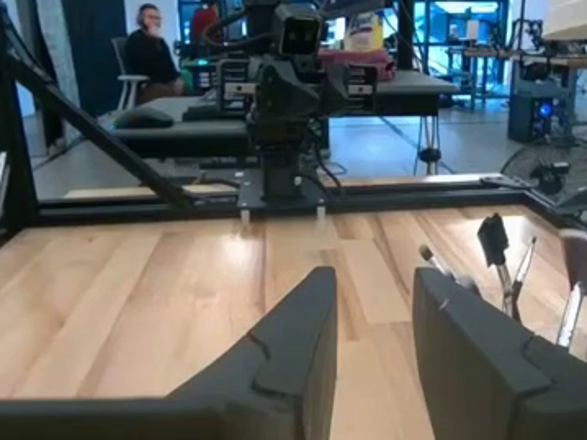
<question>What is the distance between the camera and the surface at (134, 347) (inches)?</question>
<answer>Around 18.2 inches.</answer>
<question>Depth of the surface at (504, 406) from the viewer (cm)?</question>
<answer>Around 6.5 centimeters.</answer>
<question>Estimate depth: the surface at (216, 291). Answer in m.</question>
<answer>Around 0.555 meters.</answer>
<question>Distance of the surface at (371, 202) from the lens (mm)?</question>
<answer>Around 775 millimeters.</answer>
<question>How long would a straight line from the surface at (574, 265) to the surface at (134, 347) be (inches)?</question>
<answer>Around 13.8 inches.</answer>
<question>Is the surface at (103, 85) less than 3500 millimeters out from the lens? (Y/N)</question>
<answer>N.</answer>
